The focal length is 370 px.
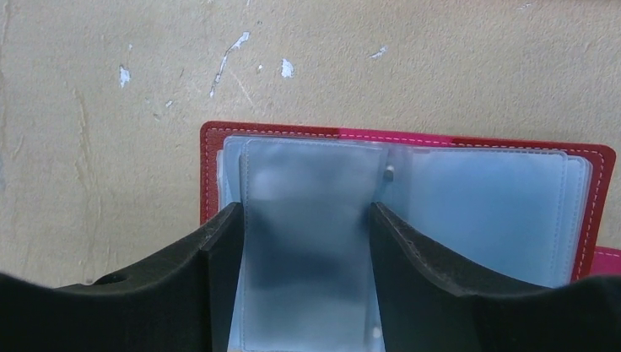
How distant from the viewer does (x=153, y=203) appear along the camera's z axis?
0.167 metres

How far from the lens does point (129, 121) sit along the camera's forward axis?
0.526 ft

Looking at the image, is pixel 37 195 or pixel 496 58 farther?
pixel 37 195

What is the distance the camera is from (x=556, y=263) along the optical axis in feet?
0.490

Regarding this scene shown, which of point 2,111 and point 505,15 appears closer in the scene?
point 505,15

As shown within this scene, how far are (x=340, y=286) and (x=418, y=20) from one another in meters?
0.114

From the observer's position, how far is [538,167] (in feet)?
0.466

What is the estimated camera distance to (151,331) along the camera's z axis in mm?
60

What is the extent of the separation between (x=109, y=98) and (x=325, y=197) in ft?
0.341

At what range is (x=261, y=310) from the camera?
0.169 m

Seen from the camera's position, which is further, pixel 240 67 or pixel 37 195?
pixel 37 195

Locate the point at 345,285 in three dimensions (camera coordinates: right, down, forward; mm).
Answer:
(15, 48, 162)

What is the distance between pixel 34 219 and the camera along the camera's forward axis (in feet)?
0.580

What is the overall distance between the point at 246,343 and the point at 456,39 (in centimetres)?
15.9

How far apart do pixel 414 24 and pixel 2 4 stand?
17.5 cm

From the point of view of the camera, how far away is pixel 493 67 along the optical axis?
13.8 cm

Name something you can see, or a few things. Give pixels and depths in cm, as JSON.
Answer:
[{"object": "card holder", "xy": [485, 210], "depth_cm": 14.7}, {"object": "worktop", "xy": [72, 91], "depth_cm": 16.1}]

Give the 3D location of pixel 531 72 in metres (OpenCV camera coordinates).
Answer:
(0.084, -0.039, 0.137)
